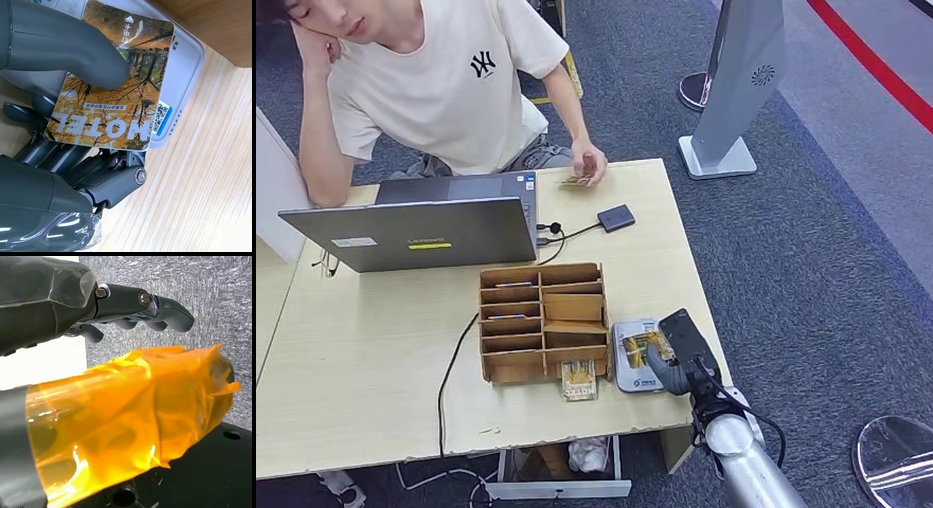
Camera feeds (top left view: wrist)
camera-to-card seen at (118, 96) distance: 129 mm
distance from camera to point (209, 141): 250 mm
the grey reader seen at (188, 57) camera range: 174 mm
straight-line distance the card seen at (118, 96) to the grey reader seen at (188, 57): 78 mm
